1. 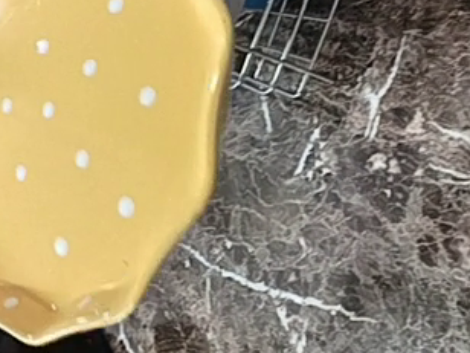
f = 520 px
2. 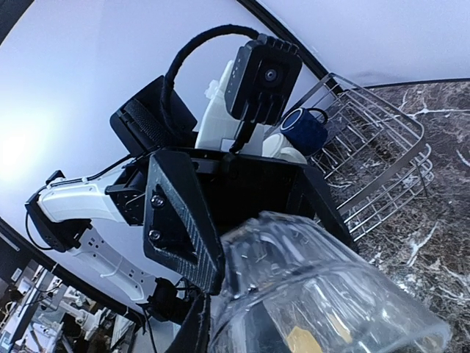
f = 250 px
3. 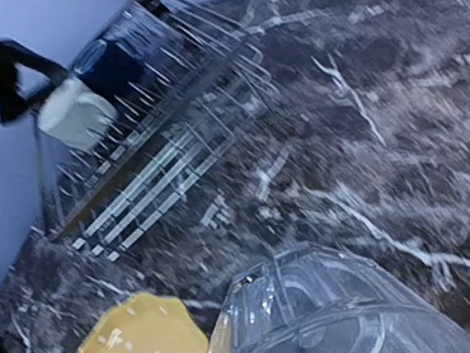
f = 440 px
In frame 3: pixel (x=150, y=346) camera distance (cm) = 33
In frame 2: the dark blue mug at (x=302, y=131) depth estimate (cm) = 54
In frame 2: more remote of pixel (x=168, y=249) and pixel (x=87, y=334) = pixel (x=87, y=334)
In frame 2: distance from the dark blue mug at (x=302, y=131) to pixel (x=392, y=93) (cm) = 24
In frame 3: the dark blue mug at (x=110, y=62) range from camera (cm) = 66
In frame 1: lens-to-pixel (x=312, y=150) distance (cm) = 38
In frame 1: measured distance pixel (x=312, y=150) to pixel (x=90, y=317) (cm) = 24
